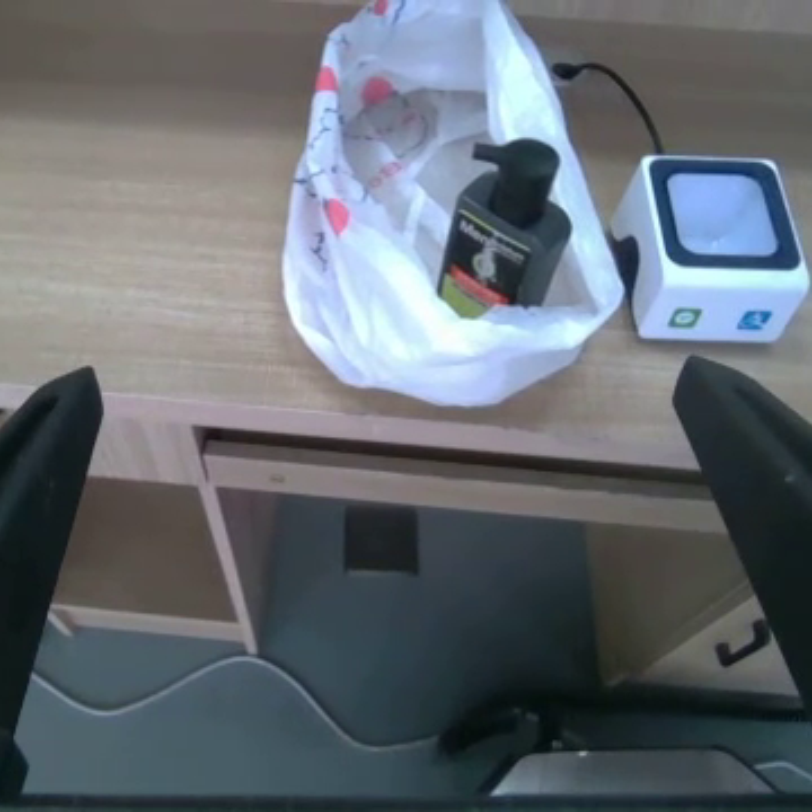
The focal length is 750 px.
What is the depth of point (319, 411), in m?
0.456
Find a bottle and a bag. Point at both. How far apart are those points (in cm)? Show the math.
Bottle: pixel (508, 235), depth: about 41.4 cm
Bag: pixel (434, 82), depth: about 59.3 cm
Offset in the image plane: about 16.8 cm
Depth offset = 59.3 - 41.4 = 17.9 cm
Total distance = sqrt(offset in the image plane^2 + depth offset^2) = sqrt(16.8^2 + 17.9^2) = 24.5 cm
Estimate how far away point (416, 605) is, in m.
1.113
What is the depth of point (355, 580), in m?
1.135
